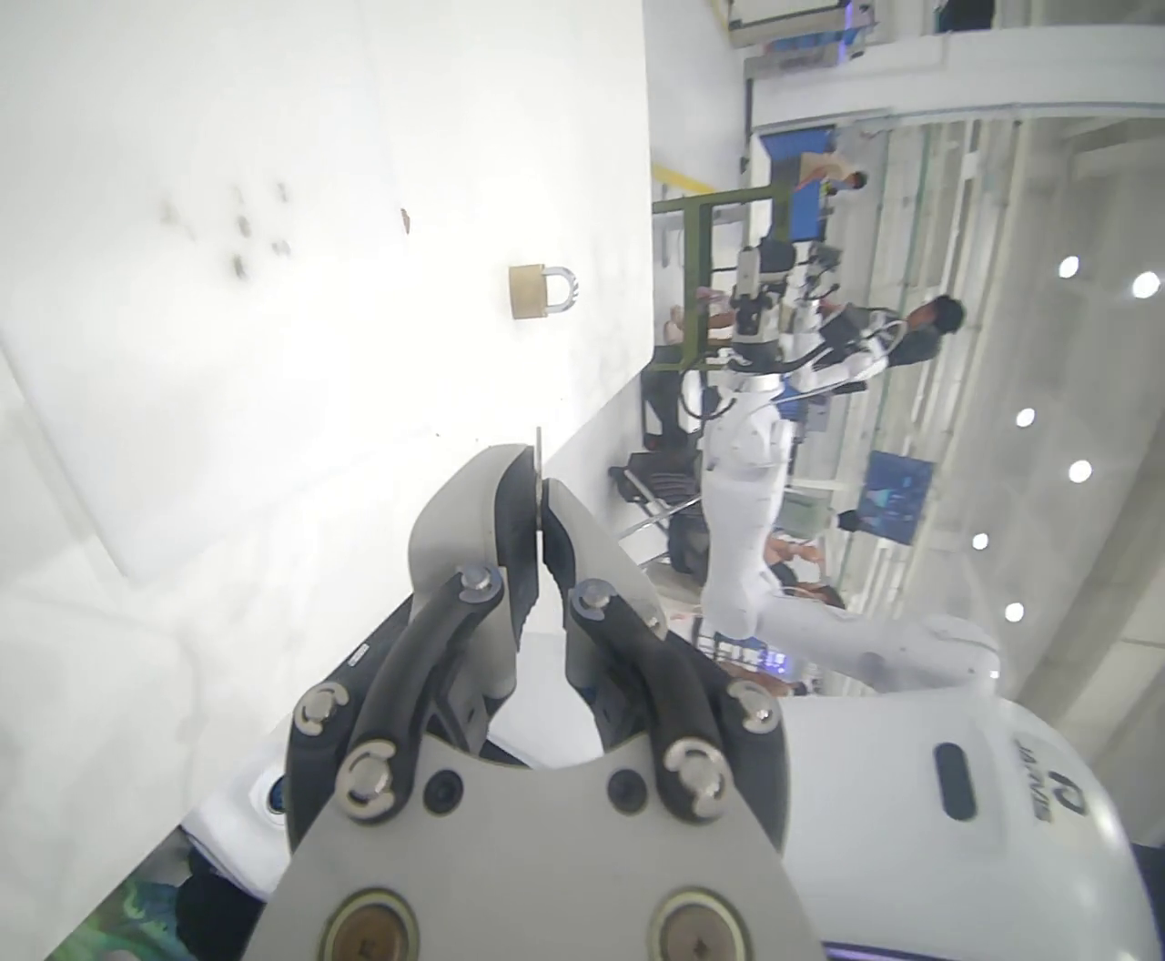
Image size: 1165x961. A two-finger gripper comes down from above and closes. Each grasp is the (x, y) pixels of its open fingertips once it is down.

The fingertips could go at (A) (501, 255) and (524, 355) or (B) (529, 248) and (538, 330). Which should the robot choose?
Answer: B

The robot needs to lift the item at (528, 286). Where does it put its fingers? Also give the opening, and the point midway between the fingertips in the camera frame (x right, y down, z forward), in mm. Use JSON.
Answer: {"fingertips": [[541, 259], [547, 324]], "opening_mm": 57, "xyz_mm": [-6, -182, 408]}

